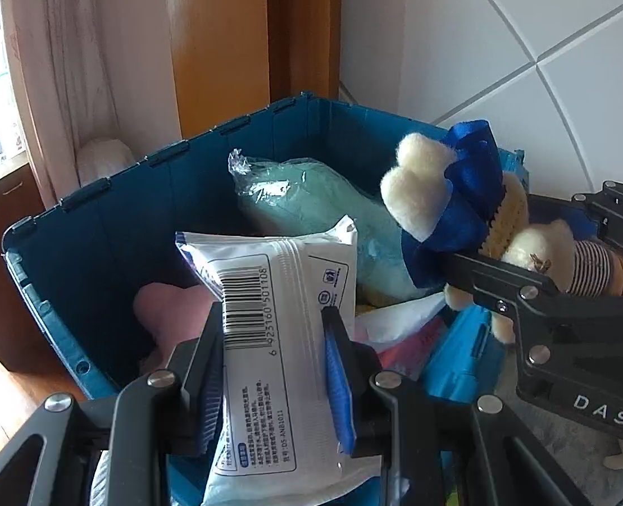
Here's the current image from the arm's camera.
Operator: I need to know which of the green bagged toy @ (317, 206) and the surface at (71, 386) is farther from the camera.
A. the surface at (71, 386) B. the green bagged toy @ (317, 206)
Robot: A.
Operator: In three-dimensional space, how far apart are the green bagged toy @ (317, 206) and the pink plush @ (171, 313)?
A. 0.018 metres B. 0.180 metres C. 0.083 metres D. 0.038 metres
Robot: B.
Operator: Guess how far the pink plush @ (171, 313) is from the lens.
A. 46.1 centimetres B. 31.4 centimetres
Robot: B.
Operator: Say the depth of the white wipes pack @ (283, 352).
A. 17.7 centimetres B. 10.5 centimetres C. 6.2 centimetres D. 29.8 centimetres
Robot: B.
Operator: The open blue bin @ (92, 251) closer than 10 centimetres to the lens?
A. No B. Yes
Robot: A.
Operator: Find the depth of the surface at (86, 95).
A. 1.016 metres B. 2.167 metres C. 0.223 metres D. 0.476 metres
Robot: A.
